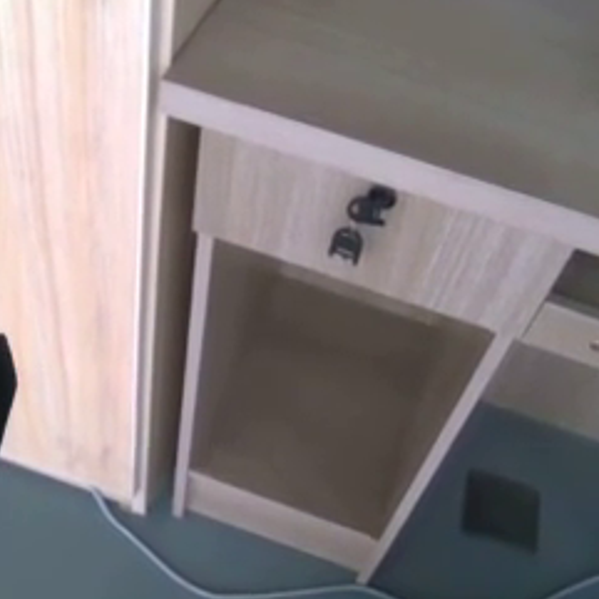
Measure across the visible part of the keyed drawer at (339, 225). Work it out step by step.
True span ~ 26.1 cm
Opposite edges: (200, 179), (520, 286)
Span in pixels = sqrt((520 - 200)**2 + (286 - 179)**2) = 337 px
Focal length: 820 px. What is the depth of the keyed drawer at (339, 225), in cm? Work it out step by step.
Distance = focal length * true span / span in pixels = 820 * 26.1 / 337 = 63.5 cm
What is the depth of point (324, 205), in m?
0.61
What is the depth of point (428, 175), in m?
0.56
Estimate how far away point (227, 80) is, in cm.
57.4
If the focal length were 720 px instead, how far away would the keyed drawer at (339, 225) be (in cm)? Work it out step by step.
Distance = focal length * true span / span in pixels = 720 * 26.1 / 337 = 55.8 cm
